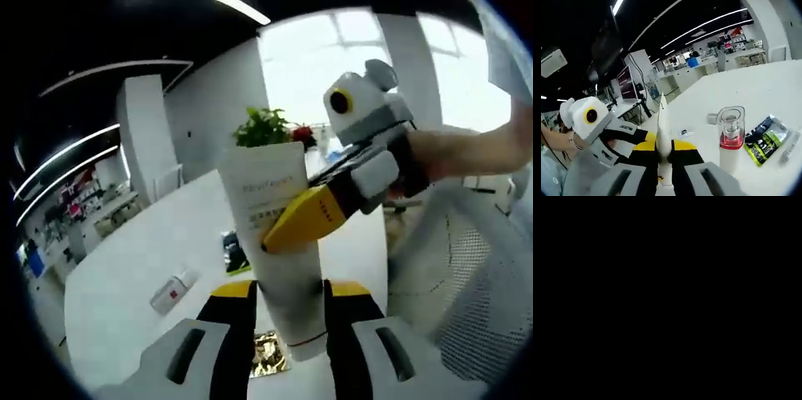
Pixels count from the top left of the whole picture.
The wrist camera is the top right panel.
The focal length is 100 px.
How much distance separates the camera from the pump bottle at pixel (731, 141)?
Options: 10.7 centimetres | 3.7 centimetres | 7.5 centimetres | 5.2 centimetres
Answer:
10.7 centimetres
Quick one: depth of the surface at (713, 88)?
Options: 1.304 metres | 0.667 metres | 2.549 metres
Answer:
0.667 metres
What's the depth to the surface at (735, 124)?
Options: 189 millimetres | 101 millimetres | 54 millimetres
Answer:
101 millimetres
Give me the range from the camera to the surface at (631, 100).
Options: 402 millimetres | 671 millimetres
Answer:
671 millimetres
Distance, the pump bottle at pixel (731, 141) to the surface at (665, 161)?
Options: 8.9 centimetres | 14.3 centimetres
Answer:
8.9 centimetres
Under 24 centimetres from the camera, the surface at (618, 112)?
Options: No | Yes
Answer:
No
